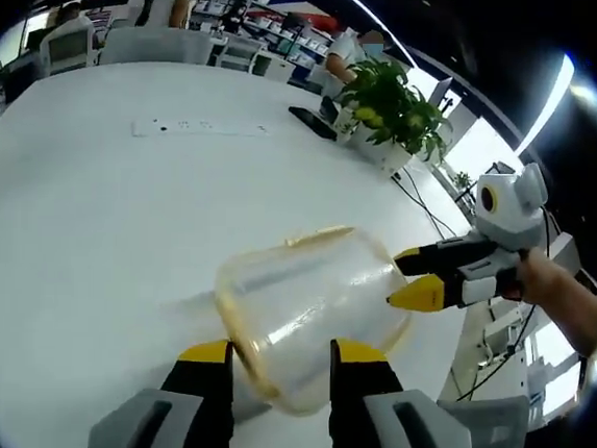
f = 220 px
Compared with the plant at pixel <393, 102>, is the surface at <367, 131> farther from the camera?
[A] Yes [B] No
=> [A] Yes
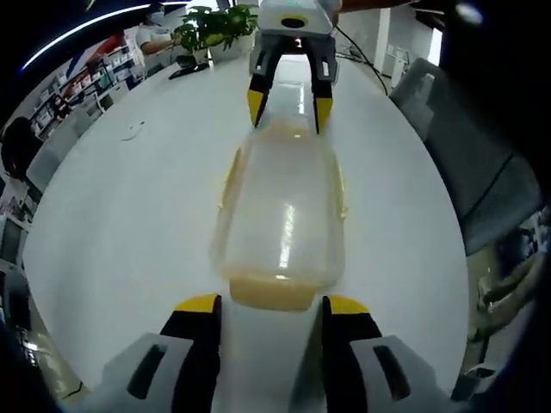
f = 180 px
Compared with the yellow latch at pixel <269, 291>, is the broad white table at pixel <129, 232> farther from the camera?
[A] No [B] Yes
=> [B] Yes
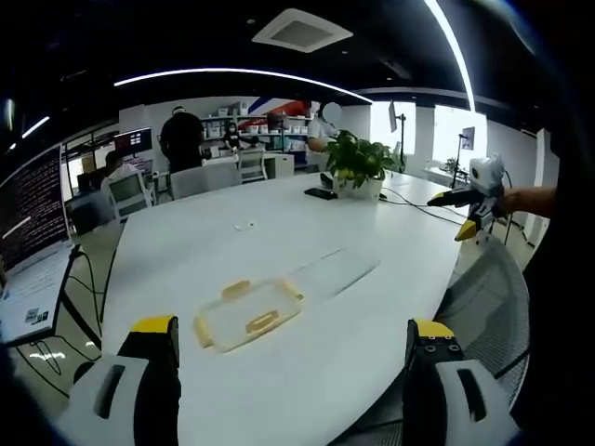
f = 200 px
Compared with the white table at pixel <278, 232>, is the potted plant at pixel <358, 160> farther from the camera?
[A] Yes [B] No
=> [A] Yes
